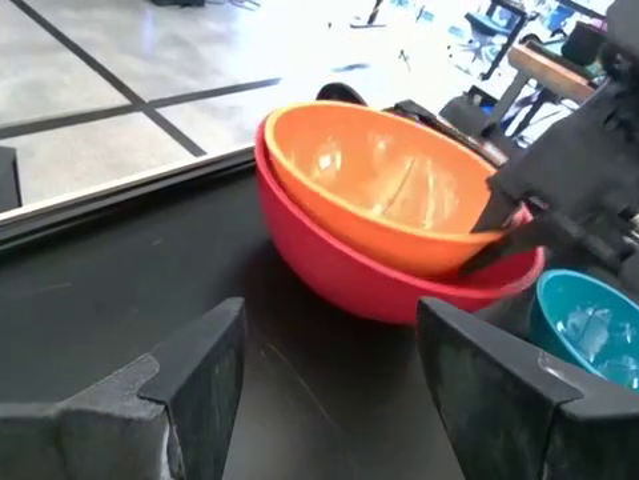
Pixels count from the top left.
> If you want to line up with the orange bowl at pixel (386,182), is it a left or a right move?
Right.
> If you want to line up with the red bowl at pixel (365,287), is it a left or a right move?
Right.
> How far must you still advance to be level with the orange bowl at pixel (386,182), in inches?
13.5 in.
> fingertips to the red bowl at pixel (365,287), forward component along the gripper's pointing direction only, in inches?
6.9 in.
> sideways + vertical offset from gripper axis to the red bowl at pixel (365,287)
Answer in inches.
Right by 1.6 in, down by 2.9 in.
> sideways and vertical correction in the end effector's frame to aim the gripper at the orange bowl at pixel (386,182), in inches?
Right by 3.4 in, down by 1.4 in.
